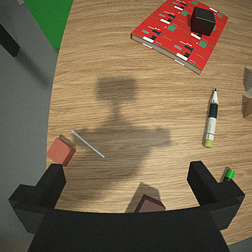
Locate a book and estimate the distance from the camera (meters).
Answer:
(178, 34), 0.268 meters

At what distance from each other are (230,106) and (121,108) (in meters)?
0.191

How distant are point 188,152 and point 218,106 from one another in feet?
0.317

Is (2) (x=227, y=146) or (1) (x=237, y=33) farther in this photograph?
(1) (x=237, y=33)

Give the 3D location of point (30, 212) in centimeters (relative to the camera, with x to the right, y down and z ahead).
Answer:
(-4.9, 4.4, 6.5)

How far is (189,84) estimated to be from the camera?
10.16 inches

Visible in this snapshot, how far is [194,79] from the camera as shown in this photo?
0.260 meters

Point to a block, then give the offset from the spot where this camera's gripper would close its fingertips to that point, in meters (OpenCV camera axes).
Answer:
(61, 152), offset (-0.094, 0.002, 0.102)

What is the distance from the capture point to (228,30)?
290 millimetres

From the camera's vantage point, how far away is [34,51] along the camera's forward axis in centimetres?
143.6

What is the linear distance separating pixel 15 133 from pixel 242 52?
157.0 cm

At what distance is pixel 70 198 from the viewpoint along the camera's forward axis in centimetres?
22.3

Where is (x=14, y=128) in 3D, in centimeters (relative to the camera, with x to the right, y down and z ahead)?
(-99.9, 2.6, 122.4)

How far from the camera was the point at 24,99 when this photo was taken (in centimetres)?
129.1

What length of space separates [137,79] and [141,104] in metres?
0.045

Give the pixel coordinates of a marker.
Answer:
(211,122)

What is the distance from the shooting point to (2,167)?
1.140 m

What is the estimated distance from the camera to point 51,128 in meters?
0.253
